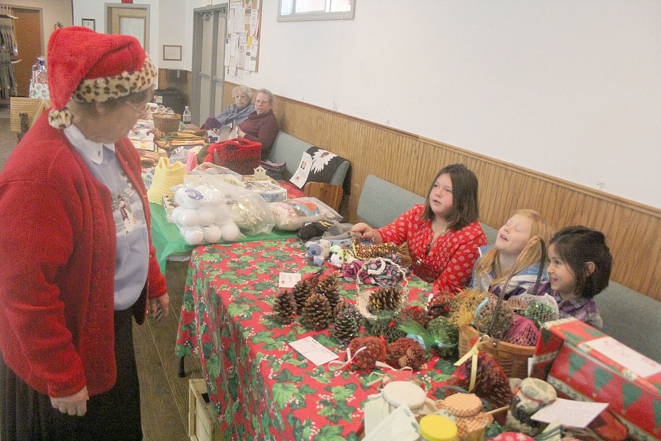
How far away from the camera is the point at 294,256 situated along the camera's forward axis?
2158 mm

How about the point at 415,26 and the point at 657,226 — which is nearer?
the point at 657,226

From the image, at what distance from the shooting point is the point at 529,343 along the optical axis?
122cm

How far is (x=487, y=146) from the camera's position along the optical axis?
8.18ft

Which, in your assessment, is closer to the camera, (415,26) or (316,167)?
(415,26)

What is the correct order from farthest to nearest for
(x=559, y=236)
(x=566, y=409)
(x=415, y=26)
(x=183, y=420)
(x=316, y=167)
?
(x=316, y=167) > (x=415, y=26) > (x=183, y=420) > (x=559, y=236) > (x=566, y=409)

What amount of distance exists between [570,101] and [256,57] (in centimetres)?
409

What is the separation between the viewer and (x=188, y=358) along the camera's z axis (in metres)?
2.59

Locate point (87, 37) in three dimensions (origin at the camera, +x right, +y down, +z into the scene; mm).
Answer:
(-551, -415, 1094)

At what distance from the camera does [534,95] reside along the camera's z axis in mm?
2225

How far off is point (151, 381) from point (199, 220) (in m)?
0.87

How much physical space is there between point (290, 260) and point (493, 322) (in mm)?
1065

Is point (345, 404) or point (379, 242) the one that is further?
point (379, 242)

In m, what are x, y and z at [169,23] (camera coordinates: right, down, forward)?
(-2.95, -3.61, 8.84)

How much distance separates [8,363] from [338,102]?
10.2ft

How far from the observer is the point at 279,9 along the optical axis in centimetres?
484

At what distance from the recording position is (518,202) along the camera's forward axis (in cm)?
234

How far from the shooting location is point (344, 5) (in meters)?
3.71

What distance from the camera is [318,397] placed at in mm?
1200

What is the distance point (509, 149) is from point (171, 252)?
1676 millimetres

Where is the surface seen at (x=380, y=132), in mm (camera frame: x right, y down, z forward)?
(344, -605, 3326)

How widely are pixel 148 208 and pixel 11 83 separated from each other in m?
13.2

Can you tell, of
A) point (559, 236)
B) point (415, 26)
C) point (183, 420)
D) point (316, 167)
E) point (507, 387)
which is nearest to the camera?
point (507, 387)
